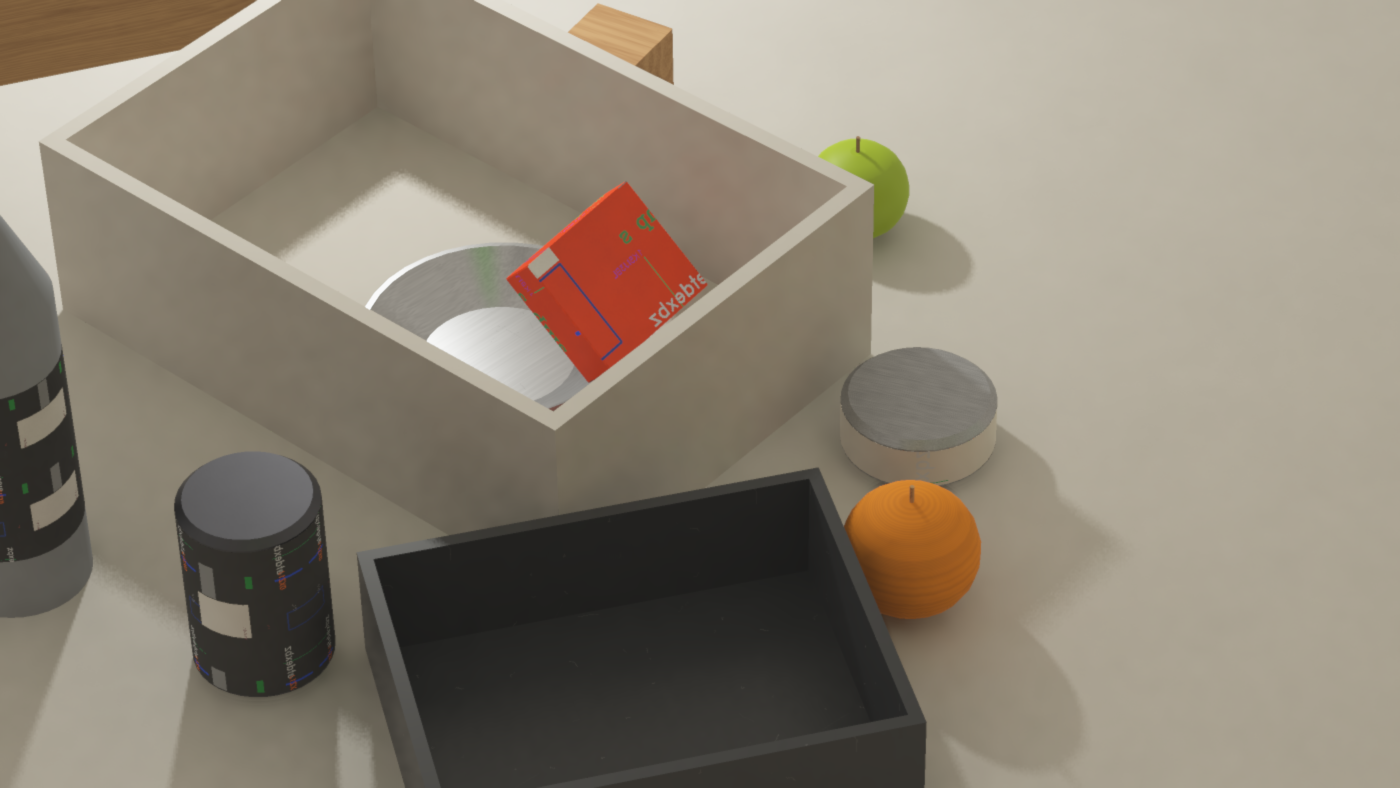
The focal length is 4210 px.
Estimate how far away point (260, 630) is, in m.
2.123
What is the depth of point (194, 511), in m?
2.103
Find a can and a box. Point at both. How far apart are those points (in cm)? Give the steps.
Can: pixel (255, 573), depth ≈ 209.7 cm
Box: pixel (607, 281), depth ≈ 229.4 cm
Gap across the image ≈ 22.8 cm
Depth gap = 229.4 − 209.7 = 19.7 cm
Distance = √(gap across the image² + depth gap²) = √(22.8² + 19.7²) = 30.1 cm
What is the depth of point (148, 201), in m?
2.277
